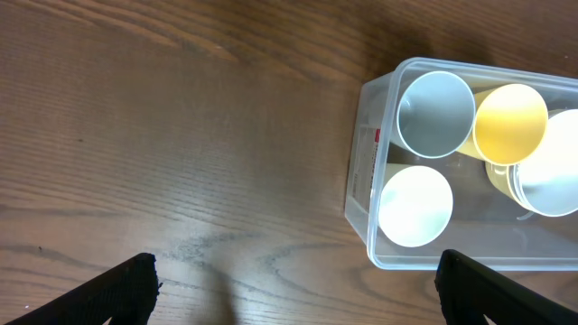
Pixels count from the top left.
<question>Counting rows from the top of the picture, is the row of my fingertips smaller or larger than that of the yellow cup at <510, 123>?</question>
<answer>Larger.</answer>
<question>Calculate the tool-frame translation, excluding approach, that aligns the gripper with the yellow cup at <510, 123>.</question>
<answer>Right 22.0 centimeters and down 2.0 centimeters.</answer>
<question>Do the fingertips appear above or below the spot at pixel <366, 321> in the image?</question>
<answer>Above.</answer>
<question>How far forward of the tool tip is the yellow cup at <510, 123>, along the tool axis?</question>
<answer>20.9 centimeters.</answer>
